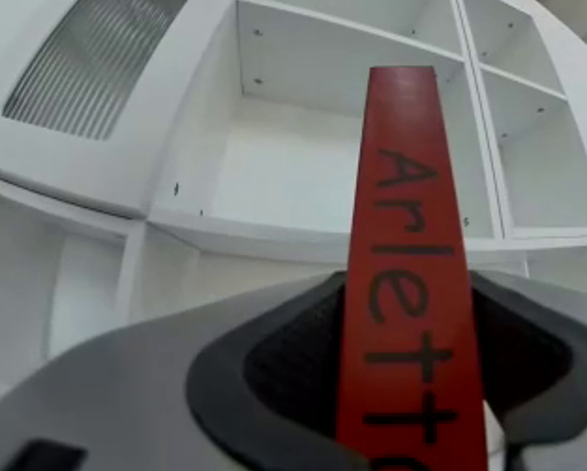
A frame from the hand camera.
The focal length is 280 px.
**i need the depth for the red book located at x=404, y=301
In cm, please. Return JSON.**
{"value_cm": 10.1}

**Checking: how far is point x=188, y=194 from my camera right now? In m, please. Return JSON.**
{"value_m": 0.401}

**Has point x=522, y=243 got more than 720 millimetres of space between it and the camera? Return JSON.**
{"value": false}

